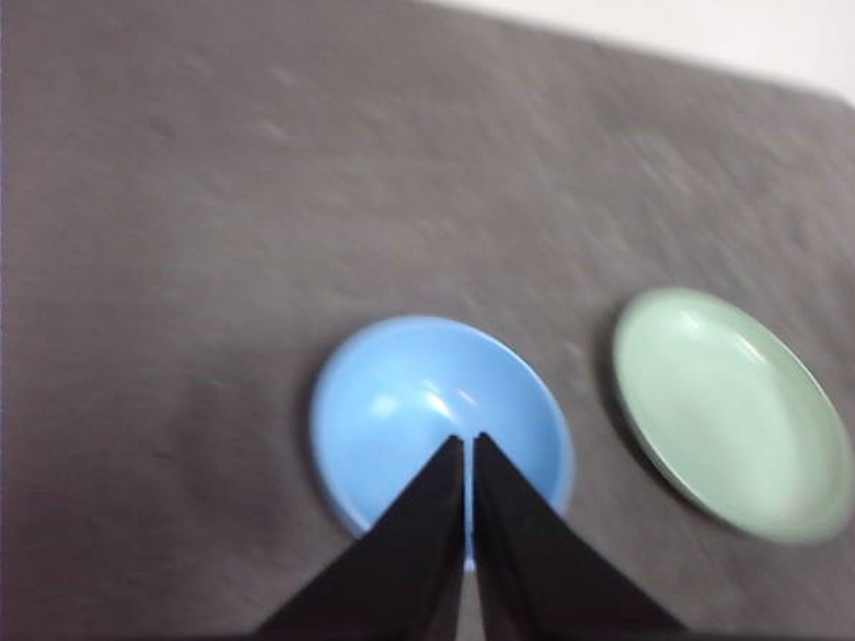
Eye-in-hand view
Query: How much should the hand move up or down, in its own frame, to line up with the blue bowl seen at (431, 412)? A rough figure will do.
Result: down: 12 cm
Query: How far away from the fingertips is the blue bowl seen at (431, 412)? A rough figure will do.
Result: 26 cm
